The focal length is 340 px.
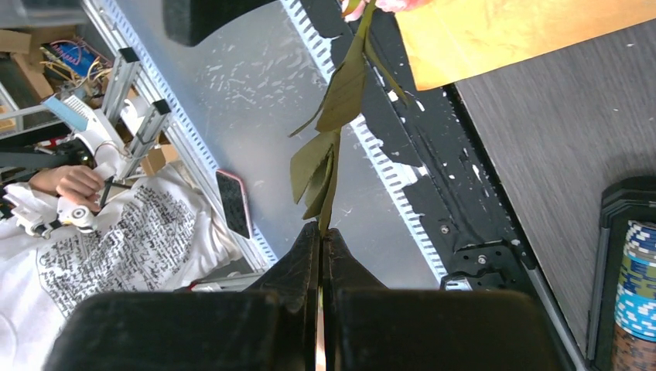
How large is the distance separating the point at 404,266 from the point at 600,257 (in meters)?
0.252

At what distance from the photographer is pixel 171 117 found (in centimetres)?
68.2

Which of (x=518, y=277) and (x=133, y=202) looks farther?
(x=133, y=202)

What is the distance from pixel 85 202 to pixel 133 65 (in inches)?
13.12

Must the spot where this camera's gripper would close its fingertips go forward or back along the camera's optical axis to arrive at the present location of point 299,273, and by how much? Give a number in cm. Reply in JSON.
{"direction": "back", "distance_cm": 6.7}

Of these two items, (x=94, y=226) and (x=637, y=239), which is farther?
(x=94, y=226)

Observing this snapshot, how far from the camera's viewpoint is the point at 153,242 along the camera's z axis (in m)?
0.912

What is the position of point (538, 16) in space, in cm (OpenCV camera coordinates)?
(17.1, -13.9, 27.1)

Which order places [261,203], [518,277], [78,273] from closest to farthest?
[518,277] → [261,203] → [78,273]

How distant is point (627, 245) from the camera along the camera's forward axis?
261mm

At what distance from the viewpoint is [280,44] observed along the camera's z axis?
1.429ft

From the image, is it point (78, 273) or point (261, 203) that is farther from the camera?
point (78, 273)

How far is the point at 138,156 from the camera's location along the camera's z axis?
81.3 centimetres

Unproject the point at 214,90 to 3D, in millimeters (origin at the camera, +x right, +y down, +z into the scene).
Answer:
(-194, -161, 561)

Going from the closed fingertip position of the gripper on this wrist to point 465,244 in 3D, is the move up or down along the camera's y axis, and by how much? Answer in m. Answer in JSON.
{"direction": "down", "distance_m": 0.055}

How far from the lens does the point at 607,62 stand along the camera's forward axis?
0.261m

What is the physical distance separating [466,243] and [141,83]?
690 mm

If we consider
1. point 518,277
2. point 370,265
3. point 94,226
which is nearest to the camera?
point 518,277

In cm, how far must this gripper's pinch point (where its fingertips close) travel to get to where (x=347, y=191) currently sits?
34.2

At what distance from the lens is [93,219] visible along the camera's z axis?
2.486 ft

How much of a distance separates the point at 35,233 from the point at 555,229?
1.014 m

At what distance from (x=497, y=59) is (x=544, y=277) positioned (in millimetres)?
254

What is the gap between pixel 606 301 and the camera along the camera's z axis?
296 millimetres

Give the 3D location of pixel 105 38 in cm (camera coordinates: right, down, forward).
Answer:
(-46.5, -30.8, 68.6)

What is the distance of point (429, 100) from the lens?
14.09 inches

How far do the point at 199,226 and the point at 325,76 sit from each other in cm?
70.1

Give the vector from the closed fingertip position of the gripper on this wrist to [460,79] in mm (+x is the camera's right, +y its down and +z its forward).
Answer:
(133, -123, 181)
